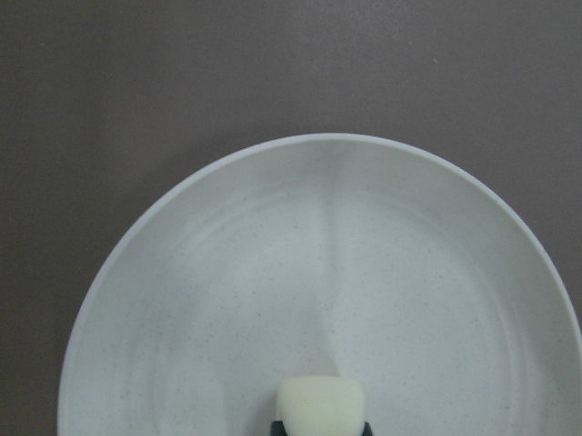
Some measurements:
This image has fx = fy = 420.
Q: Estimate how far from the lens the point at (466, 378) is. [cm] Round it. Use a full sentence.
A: Relative to the camera, the point at (466, 378) sits at a depth of 18 centimeters.
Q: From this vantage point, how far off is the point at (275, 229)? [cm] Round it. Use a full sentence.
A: From the lens, the point at (275, 229) is about 18 centimeters away.
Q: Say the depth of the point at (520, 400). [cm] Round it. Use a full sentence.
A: The point at (520, 400) has a depth from the camera of 18 centimeters.
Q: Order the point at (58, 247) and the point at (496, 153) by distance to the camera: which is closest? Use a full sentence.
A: Out of the point at (58, 247) and the point at (496, 153), closest to the camera is the point at (58, 247).
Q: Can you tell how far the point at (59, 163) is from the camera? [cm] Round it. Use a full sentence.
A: From the lens, the point at (59, 163) is about 18 centimeters away.
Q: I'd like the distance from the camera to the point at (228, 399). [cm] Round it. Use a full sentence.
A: From the viewpoint of this photo, the point at (228, 399) is 17 centimeters away.
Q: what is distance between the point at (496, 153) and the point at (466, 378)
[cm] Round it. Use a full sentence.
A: The real-world distance between the point at (496, 153) and the point at (466, 378) is approximately 11 centimeters.
